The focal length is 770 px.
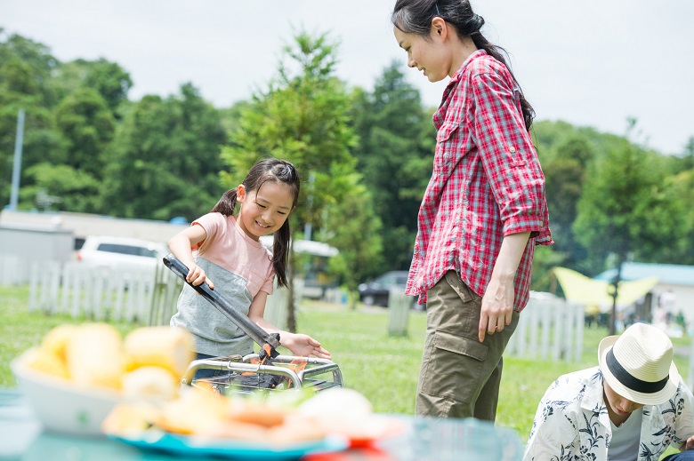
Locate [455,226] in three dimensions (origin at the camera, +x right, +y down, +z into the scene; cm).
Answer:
(32, -1, 225)

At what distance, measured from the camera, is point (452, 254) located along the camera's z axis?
2.23 meters

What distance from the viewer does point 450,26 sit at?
2.37m

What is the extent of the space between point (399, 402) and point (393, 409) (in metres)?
0.40

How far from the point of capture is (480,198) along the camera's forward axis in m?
2.26

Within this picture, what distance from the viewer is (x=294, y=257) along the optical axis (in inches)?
479

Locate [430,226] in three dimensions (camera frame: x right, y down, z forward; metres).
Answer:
(0.26, -0.01, 2.40)

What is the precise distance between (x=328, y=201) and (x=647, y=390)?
8.12 m

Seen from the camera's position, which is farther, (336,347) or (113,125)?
(113,125)

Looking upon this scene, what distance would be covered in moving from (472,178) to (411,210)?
43.4 m

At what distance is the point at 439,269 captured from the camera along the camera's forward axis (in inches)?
88.4

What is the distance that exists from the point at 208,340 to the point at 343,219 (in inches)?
1147

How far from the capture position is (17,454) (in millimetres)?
1020

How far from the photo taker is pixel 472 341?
2.20m

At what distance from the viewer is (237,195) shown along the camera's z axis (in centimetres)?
324

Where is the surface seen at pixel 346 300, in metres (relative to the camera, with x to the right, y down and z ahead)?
(-0.02, 2.82, 31.11)

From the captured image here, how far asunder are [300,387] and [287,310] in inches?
371

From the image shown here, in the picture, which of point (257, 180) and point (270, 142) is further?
point (270, 142)

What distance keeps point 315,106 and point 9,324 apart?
17.2ft

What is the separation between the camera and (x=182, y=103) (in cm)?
4719

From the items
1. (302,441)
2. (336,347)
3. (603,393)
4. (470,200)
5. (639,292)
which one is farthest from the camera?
(639,292)

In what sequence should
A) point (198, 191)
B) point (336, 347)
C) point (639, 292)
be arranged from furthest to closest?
point (198, 191)
point (639, 292)
point (336, 347)

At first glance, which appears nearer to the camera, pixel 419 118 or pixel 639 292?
pixel 639 292
